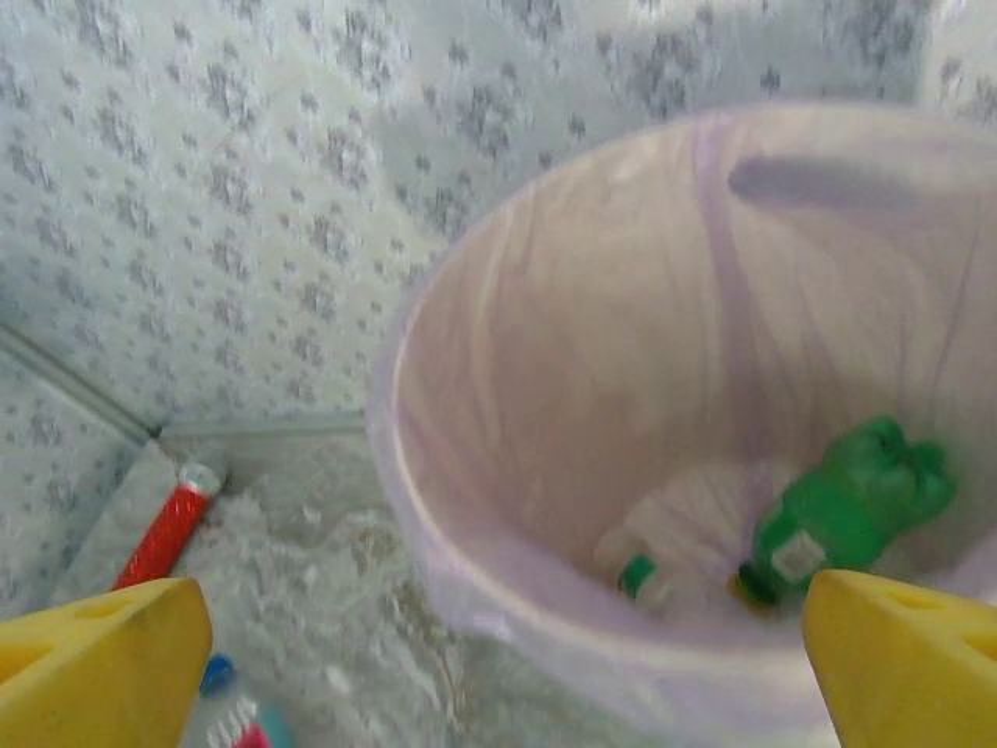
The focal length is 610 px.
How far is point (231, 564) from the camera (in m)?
0.633
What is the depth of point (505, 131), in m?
0.405
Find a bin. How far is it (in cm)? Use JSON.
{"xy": [468, 516], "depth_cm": 22.3}
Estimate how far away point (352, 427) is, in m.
0.701
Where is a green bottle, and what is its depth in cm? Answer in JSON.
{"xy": [849, 507], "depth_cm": 33.6}
